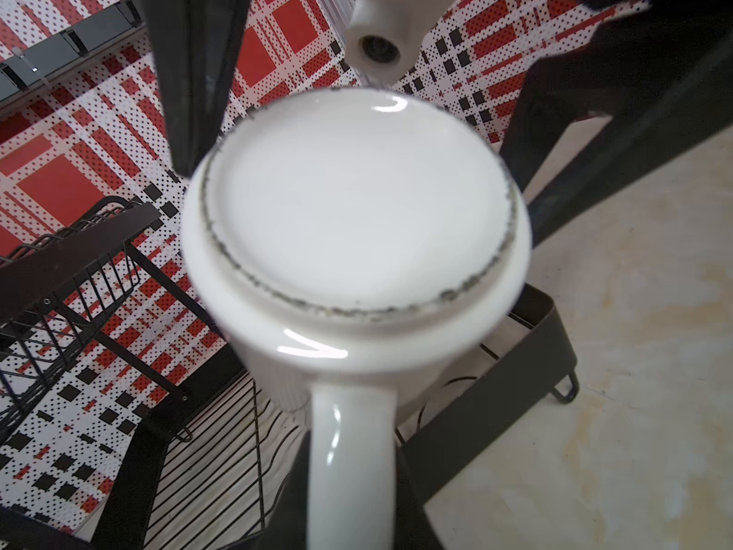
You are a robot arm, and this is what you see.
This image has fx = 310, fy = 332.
Find the real distance, not the image one, between pixel <96, 484> and pixel <669, 294>. Report lengths in centimetres.
=> about 76.1 cm
Find the real distance, not the image one, between pixel <606, 356> and pixel <152, 426>. Report lengths in centimetres.
=> about 50.2 cm
Find the real distance, not the image one, between pixel <641, 92> and pixel <522, 136>. Report lengths in centimetres.
=> about 3.5 cm
